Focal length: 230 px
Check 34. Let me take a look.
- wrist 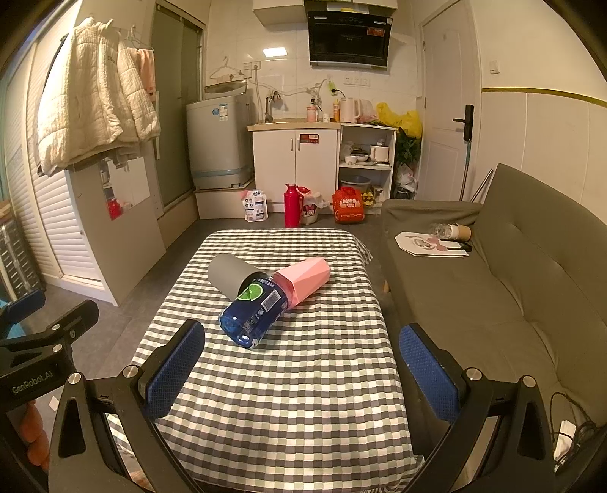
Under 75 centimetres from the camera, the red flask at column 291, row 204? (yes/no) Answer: No
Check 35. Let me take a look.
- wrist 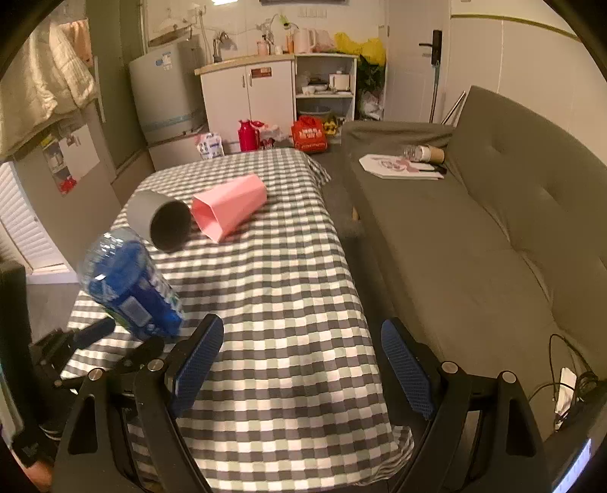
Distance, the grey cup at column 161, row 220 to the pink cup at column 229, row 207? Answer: 12.6 centimetres
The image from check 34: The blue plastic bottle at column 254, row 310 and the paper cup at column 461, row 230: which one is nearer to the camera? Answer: The blue plastic bottle
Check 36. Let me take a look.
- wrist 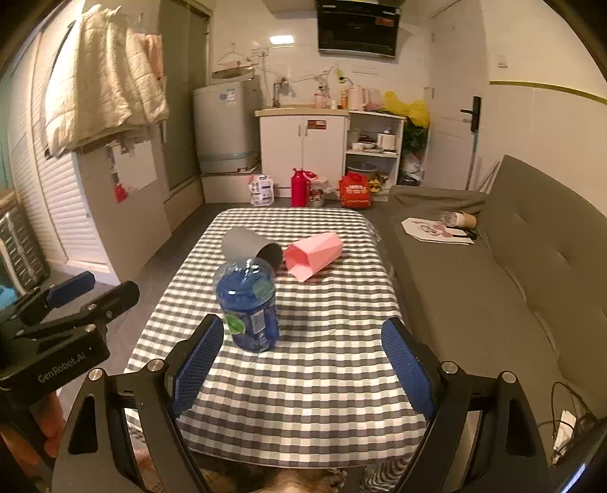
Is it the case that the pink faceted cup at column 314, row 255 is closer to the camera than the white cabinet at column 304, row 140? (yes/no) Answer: Yes
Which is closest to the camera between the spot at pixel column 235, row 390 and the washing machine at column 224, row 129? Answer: The spot at pixel column 235, row 390
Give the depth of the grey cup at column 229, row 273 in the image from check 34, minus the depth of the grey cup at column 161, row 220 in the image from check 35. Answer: 6.8 centimetres
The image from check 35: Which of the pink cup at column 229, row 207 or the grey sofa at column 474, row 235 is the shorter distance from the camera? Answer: The pink cup
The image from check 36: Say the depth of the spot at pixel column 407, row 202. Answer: 103.6 centimetres
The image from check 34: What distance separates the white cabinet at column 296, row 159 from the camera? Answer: 182.9 centimetres
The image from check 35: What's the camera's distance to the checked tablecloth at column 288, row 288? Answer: 24.3 centimetres
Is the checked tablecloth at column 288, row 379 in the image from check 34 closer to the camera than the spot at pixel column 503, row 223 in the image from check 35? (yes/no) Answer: Yes
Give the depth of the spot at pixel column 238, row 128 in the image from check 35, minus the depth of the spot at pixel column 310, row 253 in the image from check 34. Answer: 109.2 centimetres
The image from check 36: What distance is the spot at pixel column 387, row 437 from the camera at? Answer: 18.3 centimetres
